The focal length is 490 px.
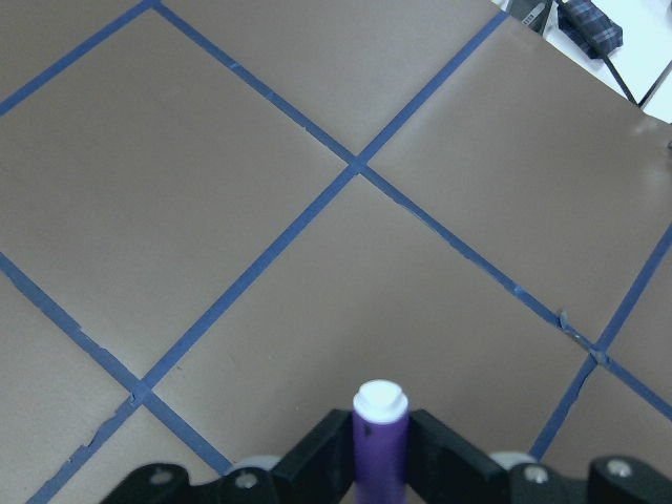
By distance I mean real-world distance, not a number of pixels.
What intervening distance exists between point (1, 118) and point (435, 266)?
0.364 meters

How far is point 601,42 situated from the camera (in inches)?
22.26

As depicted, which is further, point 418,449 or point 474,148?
point 474,148

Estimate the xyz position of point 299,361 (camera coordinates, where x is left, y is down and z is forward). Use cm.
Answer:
(2.8, 7.8, 35.4)

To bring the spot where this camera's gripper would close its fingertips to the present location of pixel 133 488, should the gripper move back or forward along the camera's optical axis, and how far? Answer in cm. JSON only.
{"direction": "back", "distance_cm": 5.9}

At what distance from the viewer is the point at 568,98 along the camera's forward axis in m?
0.462

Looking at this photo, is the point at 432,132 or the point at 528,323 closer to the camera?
the point at 528,323

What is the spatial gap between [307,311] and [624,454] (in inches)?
10.21

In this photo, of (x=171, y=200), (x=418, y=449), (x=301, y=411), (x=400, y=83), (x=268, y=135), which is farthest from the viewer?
(x=400, y=83)

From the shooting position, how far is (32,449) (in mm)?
314

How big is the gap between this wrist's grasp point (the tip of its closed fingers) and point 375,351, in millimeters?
204

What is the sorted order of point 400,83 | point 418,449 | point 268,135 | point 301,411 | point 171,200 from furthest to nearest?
point 400,83, point 268,135, point 171,200, point 301,411, point 418,449

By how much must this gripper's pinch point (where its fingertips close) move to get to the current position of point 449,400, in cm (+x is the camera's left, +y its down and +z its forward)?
(-6.9, 5.1, 19.8)

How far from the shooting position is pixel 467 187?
0.418m

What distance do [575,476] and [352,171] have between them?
0.287 meters

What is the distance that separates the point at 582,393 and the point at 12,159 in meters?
0.474

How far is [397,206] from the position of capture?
1.324 feet

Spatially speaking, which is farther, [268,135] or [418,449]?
[268,135]

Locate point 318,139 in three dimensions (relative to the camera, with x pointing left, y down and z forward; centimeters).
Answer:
(1.7, -9.8, 41.4)

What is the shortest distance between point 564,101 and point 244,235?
0.326 meters

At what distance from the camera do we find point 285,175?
39.9 cm

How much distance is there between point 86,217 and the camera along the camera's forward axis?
0.367m

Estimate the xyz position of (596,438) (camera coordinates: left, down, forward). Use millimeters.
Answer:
(-193, 138, 363)

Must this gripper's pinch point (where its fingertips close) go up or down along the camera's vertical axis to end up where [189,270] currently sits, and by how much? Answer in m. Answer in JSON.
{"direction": "up", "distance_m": 0.045}

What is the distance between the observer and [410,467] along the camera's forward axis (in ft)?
0.413

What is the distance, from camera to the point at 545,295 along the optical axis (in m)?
0.395

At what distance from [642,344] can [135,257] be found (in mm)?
403
